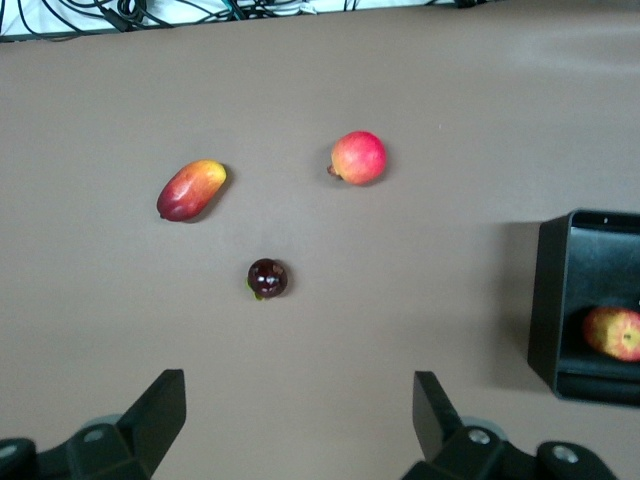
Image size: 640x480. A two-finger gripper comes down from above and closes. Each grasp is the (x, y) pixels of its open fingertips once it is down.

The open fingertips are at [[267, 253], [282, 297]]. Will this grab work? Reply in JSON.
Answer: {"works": true}

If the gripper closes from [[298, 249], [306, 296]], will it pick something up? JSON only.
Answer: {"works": false, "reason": "misses"}

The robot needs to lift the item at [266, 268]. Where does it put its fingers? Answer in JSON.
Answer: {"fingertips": [[261, 253], [278, 302]]}

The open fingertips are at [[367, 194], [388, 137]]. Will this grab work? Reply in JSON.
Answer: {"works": false, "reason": "slips"}

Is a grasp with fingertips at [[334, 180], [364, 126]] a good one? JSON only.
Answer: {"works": true}

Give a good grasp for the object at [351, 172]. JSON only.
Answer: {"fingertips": [[326, 161], [387, 156]]}

